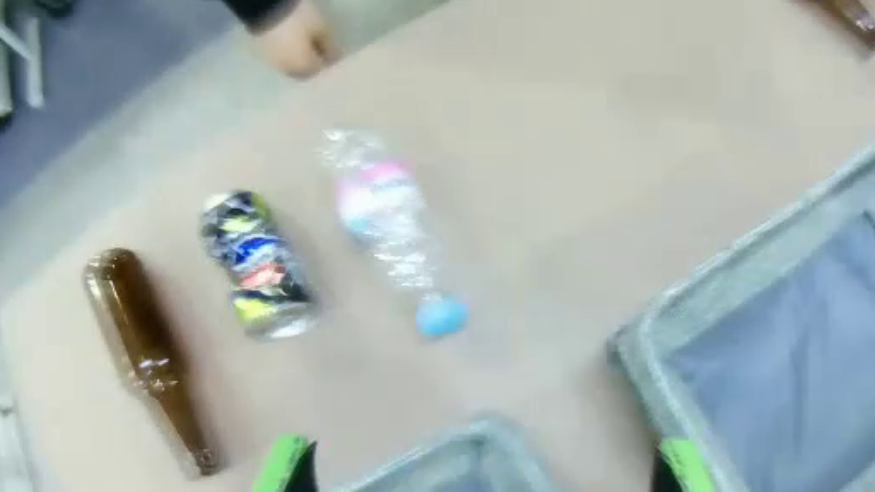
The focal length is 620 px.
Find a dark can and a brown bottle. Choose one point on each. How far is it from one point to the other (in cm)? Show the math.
Dark can: pixel (257, 265), depth ≈ 43.2 cm
Brown bottle: pixel (149, 357), depth ≈ 43.5 cm
Difference across the image ≈ 11.3 cm
Depth difference = 43.5 − 43.2 = 0.3 cm
Distance = √(difference across the image² + depth difference²) = √(11.3² + 0.3²) = 11.3 cm
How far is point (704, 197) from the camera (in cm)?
43.6
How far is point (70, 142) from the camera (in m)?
1.599
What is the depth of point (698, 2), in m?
0.474
